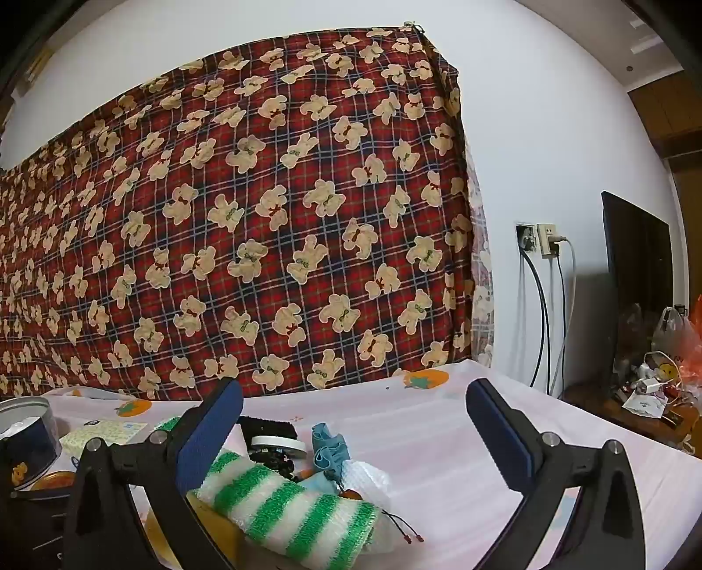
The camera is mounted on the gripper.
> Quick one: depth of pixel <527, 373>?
Close to 60.2 centimetres.
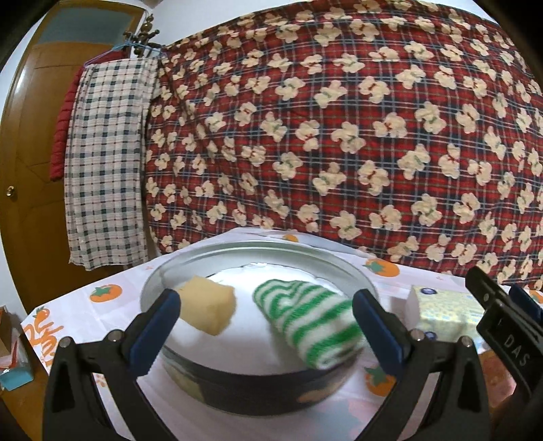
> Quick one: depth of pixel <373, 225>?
Close to 43.1 centimetres.
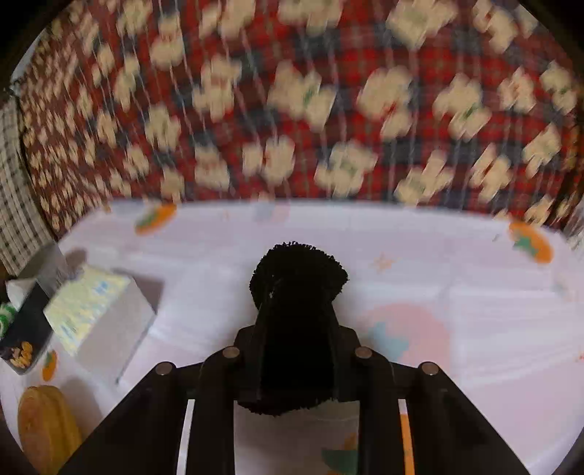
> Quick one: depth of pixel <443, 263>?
Close to 19.0 centimetres.
